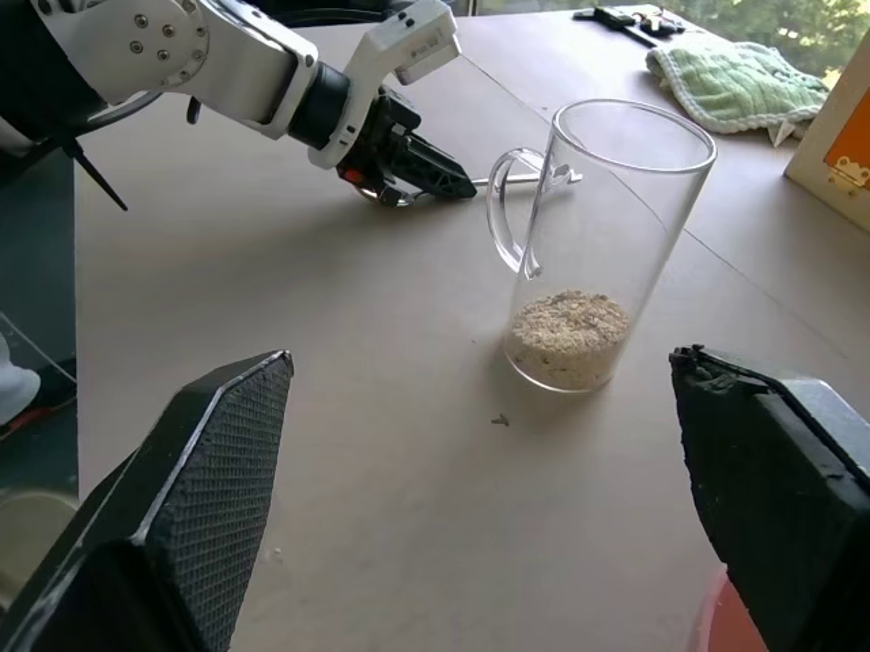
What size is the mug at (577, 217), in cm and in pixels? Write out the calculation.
Actual span ≈ 13.5 cm
Opposite edges: (510, 360), (633, 102)
Span in the image = √((633 - 510)² + (360 - 102)²) = 286 px
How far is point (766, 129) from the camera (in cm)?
50.2
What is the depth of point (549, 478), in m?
0.240
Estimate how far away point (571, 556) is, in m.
0.216
